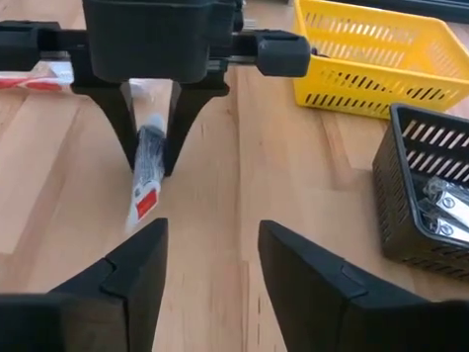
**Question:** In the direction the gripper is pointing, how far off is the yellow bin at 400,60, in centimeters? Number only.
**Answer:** 27.5

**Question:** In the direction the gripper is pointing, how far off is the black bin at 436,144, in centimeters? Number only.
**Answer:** 13.6

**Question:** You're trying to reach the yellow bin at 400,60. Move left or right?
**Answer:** right

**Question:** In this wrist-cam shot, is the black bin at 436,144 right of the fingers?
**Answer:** yes

